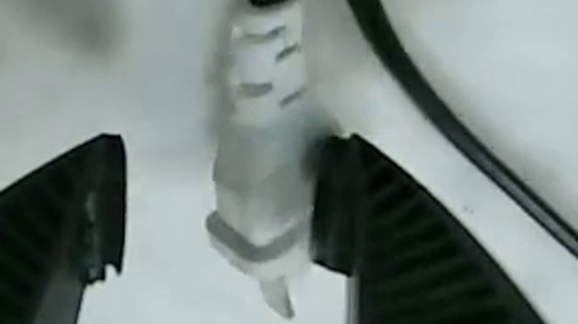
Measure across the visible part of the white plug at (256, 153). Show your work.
True size ~ 1.4 cm
Endpoints: (219, 149), (315, 160)
Size in pixels = sqrt((315 - 219)**2 + (160 - 149)**2) = 97 px
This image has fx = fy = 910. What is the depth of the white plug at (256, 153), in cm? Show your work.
Distance from the camera = focal length * true size / size in pixels = 910 * 1.4 / 97 = 13.1 cm
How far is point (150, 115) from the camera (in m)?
0.13
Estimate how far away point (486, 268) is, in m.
0.10
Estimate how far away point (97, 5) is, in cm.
12.4
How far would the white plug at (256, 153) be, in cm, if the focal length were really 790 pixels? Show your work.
Distance from the camera = focal length * true size / size in pixels = 790 * 1.4 / 97 = 11.4 cm
